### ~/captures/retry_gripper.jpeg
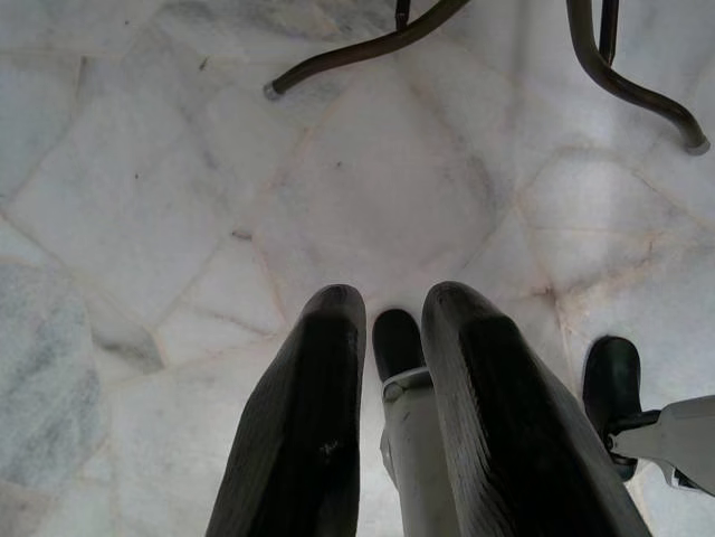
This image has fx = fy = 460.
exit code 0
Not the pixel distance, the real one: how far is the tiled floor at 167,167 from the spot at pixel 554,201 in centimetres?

60.3 cm

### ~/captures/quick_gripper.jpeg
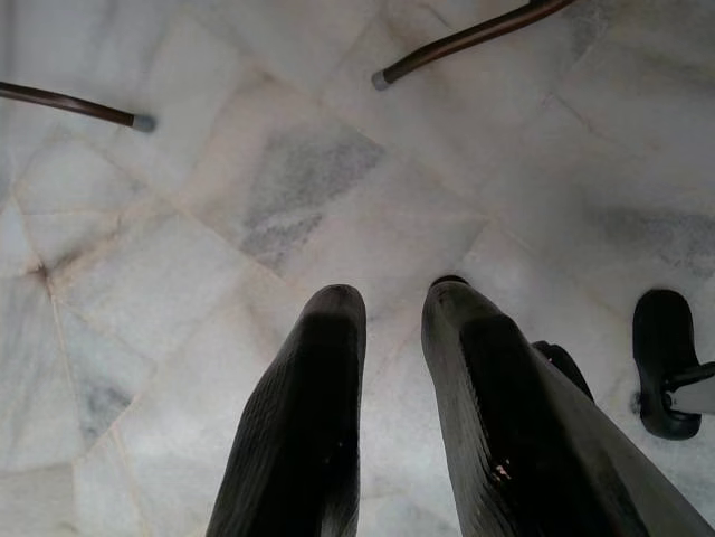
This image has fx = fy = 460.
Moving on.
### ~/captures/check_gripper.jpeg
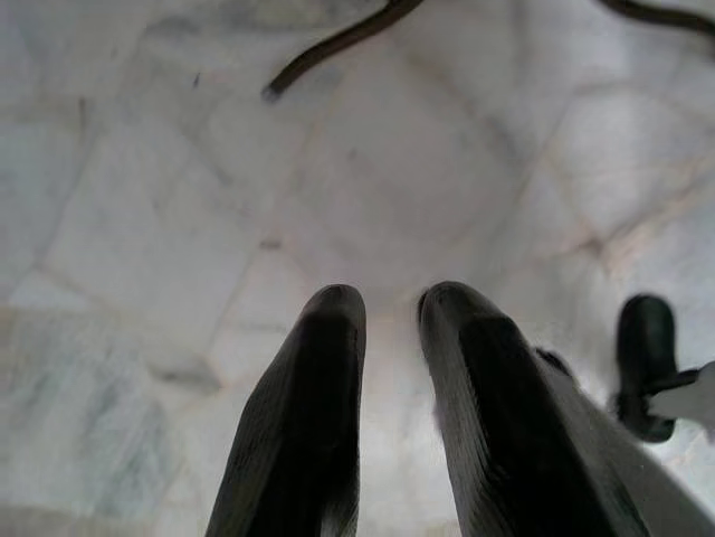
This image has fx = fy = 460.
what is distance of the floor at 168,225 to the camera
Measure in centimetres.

74.7 cm

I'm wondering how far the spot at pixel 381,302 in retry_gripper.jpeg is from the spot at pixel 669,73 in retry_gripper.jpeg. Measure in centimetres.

55.9 cm

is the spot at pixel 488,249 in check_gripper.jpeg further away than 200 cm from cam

no

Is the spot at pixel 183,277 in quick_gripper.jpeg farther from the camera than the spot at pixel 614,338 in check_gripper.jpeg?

yes

